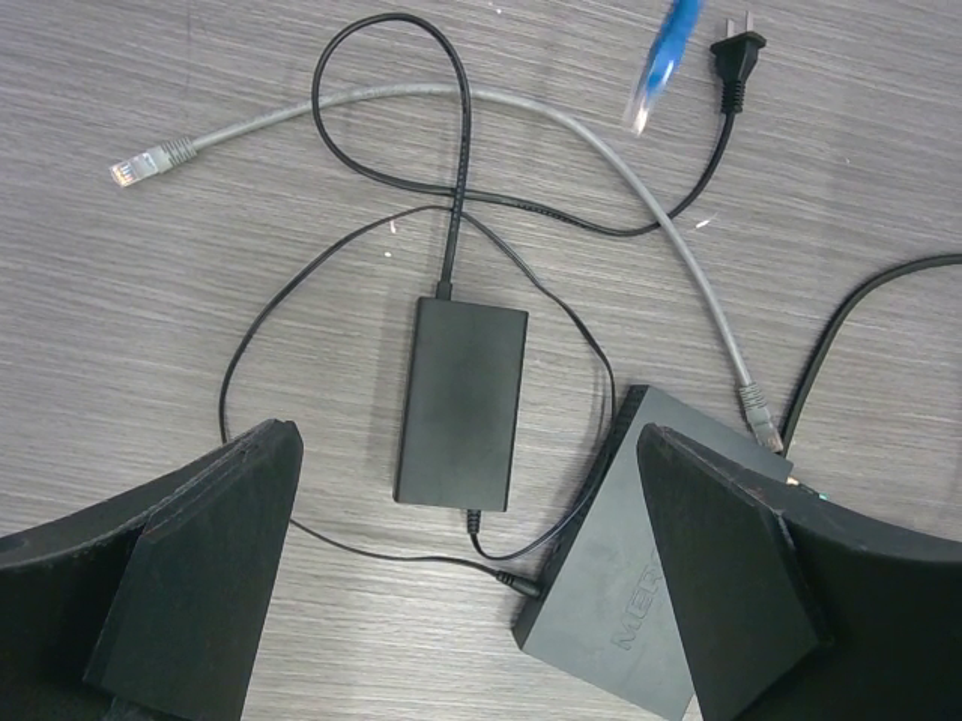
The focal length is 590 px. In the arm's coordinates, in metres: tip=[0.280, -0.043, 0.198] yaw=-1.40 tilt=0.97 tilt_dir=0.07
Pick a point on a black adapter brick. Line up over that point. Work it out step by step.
Black adapter brick: at (462, 398)
Where the gripper would land: (429, 425)
Gap right in the picture ≈ 0.017 m
Gap up in the picture ≈ 0.013 m
Picture right, in the arm's axes = (cos(yaw), sin(yaw)) = (cos(-1.40), sin(-1.40)) = (0.170, -0.985)
Picture up, in the arm's axes = (-sin(yaw), cos(yaw)) = (0.985, 0.170)
Move = gap right * picture right + gap up * picture up = 0.017 * (0.170, -0.985) + 0.013 * (0.985, 0.170) = (0.016, -0.015) m
Goal = tip + move = (0.280, -0.043) + (0.016, -0.015) = (0.296, -0.058) m
Distance to move = sqrt(0.016^2 + (-0.015)^2) = 0.022 m
Lined up before moving (within 0.02 m)? 0.022 >= 0.02, so no
